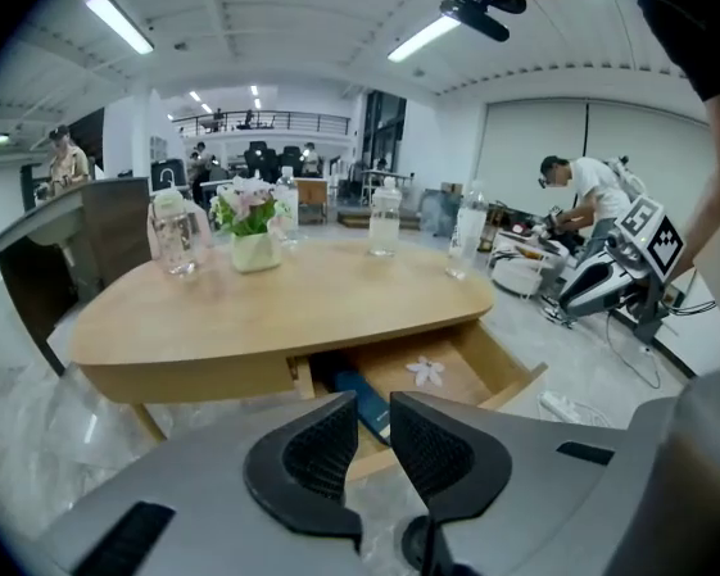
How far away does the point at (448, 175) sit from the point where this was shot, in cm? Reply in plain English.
From the lens, the point at (448, 175) is about 323.1 cm away.
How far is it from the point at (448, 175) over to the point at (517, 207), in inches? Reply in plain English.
The 3D distance between the point at (448, 175) and the point at (517, 207) comes to 57.6 in.
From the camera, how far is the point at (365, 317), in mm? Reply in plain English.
Seen from the camera, the point at (365, 317) lies at a depth of 270 mm.
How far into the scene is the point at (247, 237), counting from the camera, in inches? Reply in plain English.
The point at (247, 237) has a depth from the camera of 13.7 in.
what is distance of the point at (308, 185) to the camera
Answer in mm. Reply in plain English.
Measured from the camera, the point at (308, 185) is 2810 mm away.
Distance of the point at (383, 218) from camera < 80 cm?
Yep
